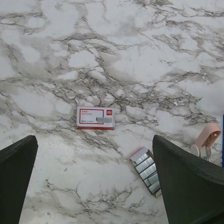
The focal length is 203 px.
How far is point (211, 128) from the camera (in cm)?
31.8
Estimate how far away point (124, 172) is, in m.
0.357
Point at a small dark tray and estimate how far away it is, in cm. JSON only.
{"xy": [147, 168], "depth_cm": 35.6}
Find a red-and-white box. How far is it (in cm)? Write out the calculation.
Pixel: (95, 117)
Edge pixels: (77, 117), (114, 118)
Span in the image = √((114 - 77)² + (118 - 117)²) = 37 px
Physical span ≈ 6.6 cm
Depth = focal length · physical span / span in the image = 203 · 6.6 / 37 = 36.2 cm
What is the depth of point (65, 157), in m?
0.355
